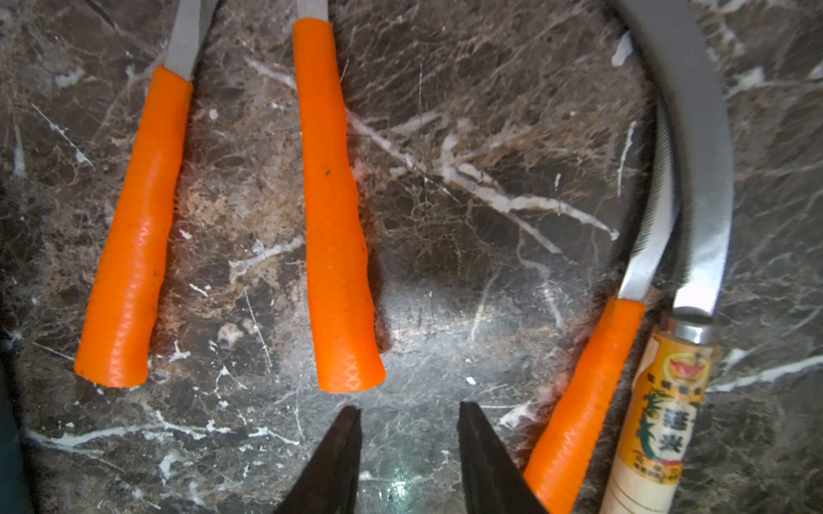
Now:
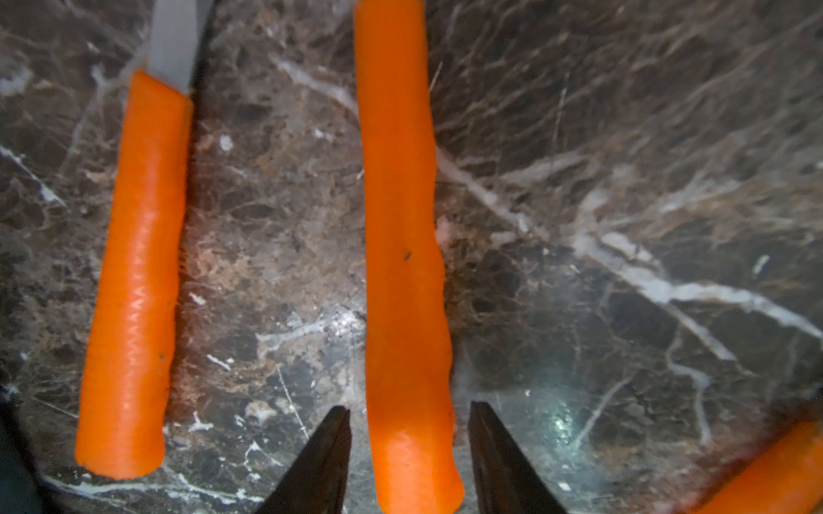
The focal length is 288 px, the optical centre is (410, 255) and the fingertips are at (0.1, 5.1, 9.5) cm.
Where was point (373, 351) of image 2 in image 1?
[310, 247]
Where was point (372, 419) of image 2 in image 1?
[312, 308]
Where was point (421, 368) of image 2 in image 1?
[343, 258]
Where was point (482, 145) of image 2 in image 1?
[377, 109]
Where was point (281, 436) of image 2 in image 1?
[247, 357]
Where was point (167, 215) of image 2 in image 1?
[170, 161]
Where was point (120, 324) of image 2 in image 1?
[129, 241]
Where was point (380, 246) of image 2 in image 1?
[310, 169]
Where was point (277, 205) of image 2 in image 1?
[247, 156]
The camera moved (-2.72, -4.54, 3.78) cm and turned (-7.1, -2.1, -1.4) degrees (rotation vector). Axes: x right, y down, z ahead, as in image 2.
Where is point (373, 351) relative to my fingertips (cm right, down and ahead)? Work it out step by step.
Same point in image 1: (310, 247)
Lens distortion: small
With the camera's turn undone = (310, 247) rotated by (7.1, 2.1, 1.4) degrees = (321, 209)
Shift in y = 209 - 351 = -142 px
Pixels from centre = 209 - 255 = -46 px
Depth = (focal length * move down - pixels from centre * move ahead) / shift = (288 * (-4.54) - (-46) * 3.78) / (-142) = (-1307.52 - (-173.88)) / (-142) = -1133.64 / (-142) = 8.0 cm
Right of the camera ≈ -1.0 cm
Down from the camera ≈ 2.5 cm
From the fingertips = (right, down, depth) - fingertips = (-1.0, 2.5, 8.0) - (0.1, 5.1, 9.5) = (-1.1, -2.6, -1.5) cm
Would the fingertips close on that exact spot? no
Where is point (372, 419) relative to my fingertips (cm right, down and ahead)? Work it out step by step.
Same point in image 1: (312, 308)
Lens distortion: small
With the camera's turn undone = (312, 308) rotated by (7.1, 2.1, 1.4) degrees = (324, 269)
Shift in y = 269 - 419 = -150 px
Pixels from centre = 269 - 255 = 14 px
Depth = (focal length * move down - pixels from centre * move ahead) / shift = (288 * (-4.54) - 14 * 3.78) / (-150) = (-1307.52 - 52.92) / (-150) = -1360.44 / (-150) = 9.1 cm
Right of the camera ≈ -1.2 cm
Down from the camera ≈ 4.8 cm
From the fingertips = (right, down, depth) - fingertips = (-1.2, 4.8, 9.1) - (0.1, 5.1, 9.5) = (-1.3, -0.3, -0.4) cm
Would the fingertips close on that exact spot? yes
